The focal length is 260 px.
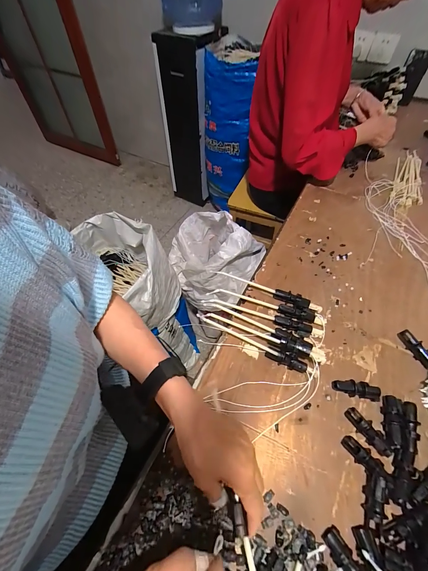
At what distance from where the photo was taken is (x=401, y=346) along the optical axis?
1.469 feet

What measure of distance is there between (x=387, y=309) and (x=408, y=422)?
201mm

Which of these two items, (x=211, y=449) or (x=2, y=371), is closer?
(x=2, y=371)

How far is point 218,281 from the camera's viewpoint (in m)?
0.763

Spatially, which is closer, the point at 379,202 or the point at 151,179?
the point at 379,202

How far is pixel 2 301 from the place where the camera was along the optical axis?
0.607ft

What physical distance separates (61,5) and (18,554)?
1726 millimetres

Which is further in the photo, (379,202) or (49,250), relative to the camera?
(379,202)

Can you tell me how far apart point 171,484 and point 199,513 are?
0.155 ft

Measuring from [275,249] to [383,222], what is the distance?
0.287 meters

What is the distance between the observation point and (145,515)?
0.316m

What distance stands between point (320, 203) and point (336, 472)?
1.917ft

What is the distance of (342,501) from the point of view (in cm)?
33.2

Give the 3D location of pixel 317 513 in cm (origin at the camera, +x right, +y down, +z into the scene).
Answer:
(13.1, 28.7, 32.3)

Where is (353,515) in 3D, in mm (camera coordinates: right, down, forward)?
(176, 291, 325)

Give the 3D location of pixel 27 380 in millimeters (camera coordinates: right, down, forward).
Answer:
(-134, 69, 185)

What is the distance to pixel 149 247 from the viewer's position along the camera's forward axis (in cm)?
69.9

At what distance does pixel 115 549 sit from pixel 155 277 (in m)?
0.523

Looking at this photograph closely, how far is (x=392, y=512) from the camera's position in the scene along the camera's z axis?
1.070 ft

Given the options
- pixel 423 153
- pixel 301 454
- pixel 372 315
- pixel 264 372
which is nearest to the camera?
pixel 301 454

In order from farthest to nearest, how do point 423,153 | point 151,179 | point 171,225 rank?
point 151,179, point 171,225, point 423,153

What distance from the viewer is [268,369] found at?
426 millimetres

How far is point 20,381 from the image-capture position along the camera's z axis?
0.592ft
